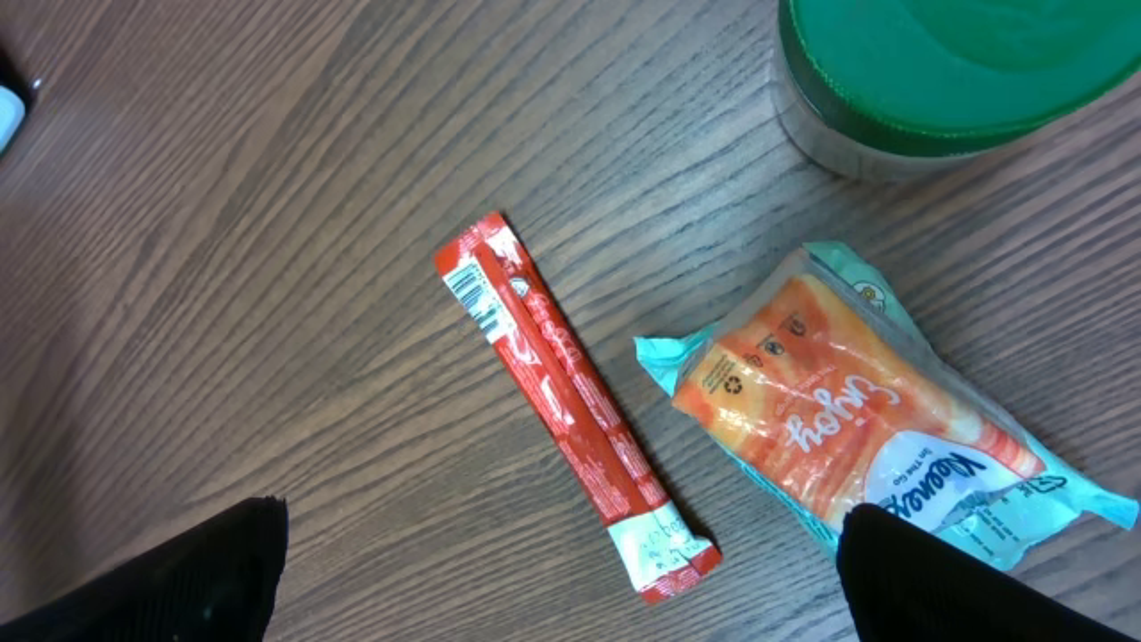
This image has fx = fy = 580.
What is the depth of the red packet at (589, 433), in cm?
21.6
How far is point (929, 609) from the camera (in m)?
0.073
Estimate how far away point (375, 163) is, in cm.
23.9
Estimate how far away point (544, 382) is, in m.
0.217
